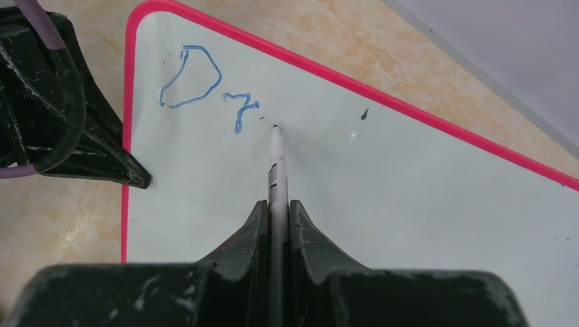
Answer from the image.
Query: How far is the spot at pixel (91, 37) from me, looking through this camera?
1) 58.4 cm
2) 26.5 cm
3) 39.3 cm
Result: 3)
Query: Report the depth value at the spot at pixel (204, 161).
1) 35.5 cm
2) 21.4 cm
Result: 2)
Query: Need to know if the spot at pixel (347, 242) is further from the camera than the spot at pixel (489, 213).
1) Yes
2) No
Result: 1)
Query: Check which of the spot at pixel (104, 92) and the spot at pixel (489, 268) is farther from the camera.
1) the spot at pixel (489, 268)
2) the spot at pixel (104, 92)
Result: 2)
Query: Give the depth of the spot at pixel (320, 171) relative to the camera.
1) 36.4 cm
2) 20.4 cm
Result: 2)
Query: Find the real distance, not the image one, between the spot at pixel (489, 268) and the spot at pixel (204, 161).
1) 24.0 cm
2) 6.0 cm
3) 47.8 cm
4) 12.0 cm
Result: 1)
